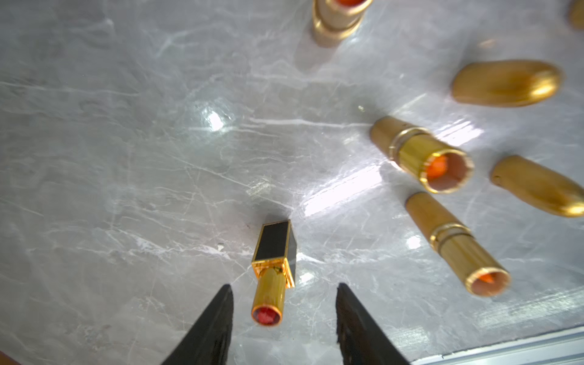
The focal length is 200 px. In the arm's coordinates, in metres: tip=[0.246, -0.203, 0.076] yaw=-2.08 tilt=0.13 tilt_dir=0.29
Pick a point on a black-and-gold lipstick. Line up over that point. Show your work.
Black-and-gold lipstick: pixel (274, 272)
Going straight down, the gripper lands at: (292, 233)
Offset right in the image ≈ -0.009 m
Offset up in the image ≈ -0.010 m
Image right, in the arm's axes = (cos(yaw), sin(yaw)) = (cos(-2.08), sin(-2.08)) = (-0.487, -0.873)
Image up, in the arm's axes = (-sin(yaw), cos(yaw)) = (0.873, -0.487)
Move = offset right × image right + offset up × image up = -0.009 × (-0.487, -0.873) + (-0.010) × (0.873, -0.487) = (-0.004, 0.013) m
Target = tip + move = (0.246, -0.203) + (-0.004, 0.013) = (0.242, -0.190) m
Length of the move = √((-0.004)² + 0.013²) = 0.014 m
Lined up to begin with (within 0.02 m)? 0.014 < 0.02, so yes
